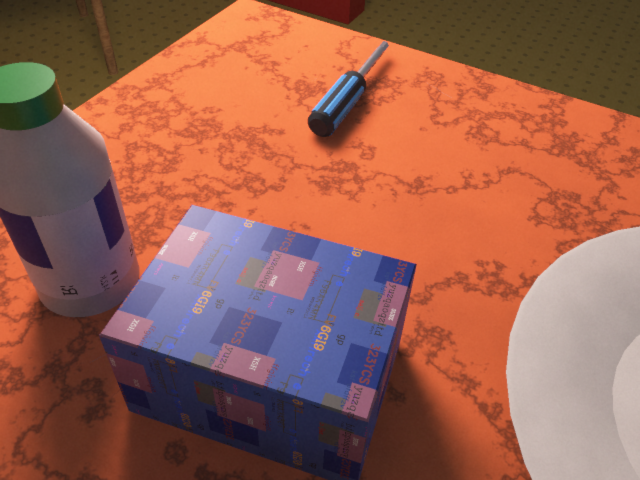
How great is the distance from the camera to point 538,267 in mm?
355

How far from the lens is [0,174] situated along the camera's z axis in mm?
259

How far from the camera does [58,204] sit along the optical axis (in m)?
0.268

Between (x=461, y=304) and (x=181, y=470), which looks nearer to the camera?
(x=181, y=470)

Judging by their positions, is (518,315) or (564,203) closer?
(518,315)

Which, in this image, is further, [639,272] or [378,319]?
[639,272]

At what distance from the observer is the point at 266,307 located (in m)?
0.253

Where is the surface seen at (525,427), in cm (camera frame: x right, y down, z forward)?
(8.8, 8.0, 26.7)

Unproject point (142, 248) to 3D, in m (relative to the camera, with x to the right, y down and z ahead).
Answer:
(-0.102, 0.005, 0.356)

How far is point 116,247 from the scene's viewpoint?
30.7 centimetres

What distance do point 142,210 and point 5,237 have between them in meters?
0.078

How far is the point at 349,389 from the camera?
0.228 metres

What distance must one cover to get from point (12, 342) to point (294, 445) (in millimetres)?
157

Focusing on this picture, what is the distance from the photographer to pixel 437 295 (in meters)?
0.339

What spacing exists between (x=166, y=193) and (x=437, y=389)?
0.668 feet

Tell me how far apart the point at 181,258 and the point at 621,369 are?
21.8cm

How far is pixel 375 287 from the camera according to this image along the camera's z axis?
0.262m
